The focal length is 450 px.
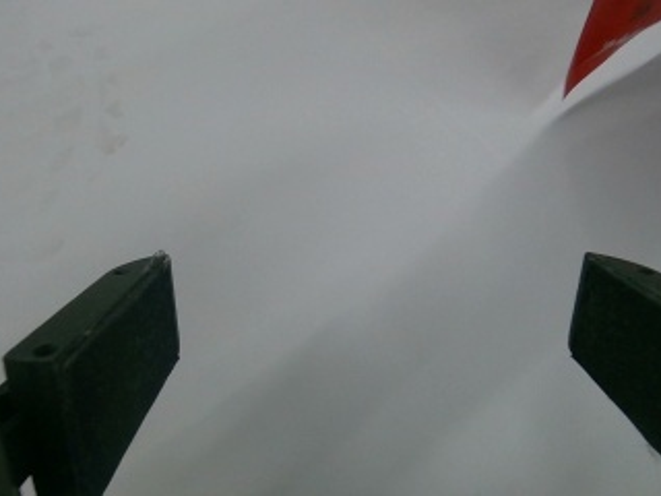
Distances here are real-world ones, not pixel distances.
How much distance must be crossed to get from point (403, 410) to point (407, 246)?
0.058 metres

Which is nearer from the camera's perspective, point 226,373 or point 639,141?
point 226,373

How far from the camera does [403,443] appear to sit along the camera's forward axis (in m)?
0.130

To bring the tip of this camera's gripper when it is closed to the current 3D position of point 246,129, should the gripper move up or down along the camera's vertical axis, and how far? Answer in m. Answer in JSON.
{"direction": "up", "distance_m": 0.061}

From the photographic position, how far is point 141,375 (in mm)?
81

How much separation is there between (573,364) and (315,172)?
0.116m

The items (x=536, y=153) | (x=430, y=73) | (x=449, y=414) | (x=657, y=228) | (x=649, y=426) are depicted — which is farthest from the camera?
(x=430, y=73)

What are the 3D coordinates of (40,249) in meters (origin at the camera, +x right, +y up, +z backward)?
(-0.111, 0.000, -0.169)

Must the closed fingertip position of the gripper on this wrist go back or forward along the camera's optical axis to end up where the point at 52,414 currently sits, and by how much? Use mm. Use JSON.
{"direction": "back", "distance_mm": 53}

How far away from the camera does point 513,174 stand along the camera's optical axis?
0.600 feet

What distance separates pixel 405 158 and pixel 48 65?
190 millimetres

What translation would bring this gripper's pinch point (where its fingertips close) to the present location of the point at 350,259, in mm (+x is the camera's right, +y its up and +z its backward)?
(-1, 3, -50)

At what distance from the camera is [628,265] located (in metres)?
0.086

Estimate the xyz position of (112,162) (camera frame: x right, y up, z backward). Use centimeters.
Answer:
(-9.4, 3.7, -19.1)

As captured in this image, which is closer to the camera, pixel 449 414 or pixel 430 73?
pixel 449 414

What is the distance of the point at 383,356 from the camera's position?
144 mm

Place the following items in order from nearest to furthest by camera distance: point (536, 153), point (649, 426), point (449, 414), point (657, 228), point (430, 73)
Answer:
point (649, 426)
point (449, 414)
point (657, 228)
point (536, 153)
point (430, 73)

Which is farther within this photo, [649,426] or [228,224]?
[228,224]

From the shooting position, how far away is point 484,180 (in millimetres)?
181

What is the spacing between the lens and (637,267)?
0.280ft

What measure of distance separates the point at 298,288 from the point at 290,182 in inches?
1.91

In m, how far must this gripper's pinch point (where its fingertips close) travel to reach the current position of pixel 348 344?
0.041

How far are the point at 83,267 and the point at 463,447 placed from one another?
5.66 inches

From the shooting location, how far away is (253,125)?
202mm

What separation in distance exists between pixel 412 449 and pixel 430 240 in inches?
2.86

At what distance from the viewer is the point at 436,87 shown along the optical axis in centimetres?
21.2

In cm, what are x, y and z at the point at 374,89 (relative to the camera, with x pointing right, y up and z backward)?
(2.1, 7.5, -21.2)
